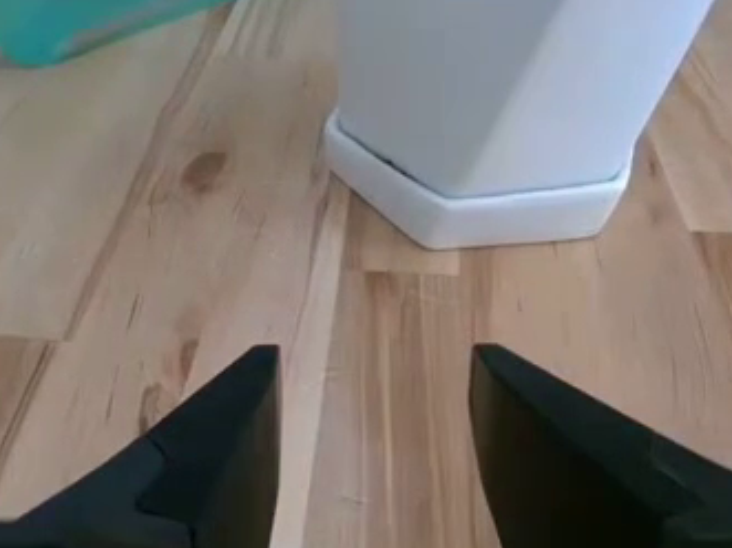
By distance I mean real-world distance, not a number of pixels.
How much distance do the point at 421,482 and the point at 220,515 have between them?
15.0 centimetres

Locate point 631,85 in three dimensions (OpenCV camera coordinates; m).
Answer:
(0.086, -0.062, 0.237)

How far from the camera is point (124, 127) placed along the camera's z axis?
0.34 meters

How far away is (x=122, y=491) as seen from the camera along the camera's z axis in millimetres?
61

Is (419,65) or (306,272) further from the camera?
(306,272)

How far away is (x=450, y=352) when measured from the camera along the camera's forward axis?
24.2 centimetres

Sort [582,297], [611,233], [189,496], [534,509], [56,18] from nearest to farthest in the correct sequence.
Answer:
[189,496] → [534,509] → [582,297] → [611,233] → [56,18]

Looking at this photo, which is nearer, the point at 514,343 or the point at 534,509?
the point at 534,509

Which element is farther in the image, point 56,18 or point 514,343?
point 56,18

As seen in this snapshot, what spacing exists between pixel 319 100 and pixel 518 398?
11.41 inches

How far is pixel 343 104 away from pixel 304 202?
0.143ft

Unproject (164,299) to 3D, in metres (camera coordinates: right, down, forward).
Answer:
(-0.073, 0.009, 0.257)

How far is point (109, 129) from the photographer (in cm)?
33.7

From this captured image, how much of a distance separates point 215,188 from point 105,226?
4.9cm

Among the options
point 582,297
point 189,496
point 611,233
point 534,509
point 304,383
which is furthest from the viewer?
point 611,233

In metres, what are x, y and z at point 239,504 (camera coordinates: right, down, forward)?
(-0.013, 0.023, 0.072)

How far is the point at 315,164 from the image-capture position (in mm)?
317

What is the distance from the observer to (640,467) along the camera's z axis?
70mm

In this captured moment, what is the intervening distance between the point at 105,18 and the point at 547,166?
272mm

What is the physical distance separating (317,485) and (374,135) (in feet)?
0.44

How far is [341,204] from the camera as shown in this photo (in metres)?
0.30

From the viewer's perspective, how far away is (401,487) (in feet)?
0.68

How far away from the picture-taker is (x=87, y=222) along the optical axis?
0.29 m
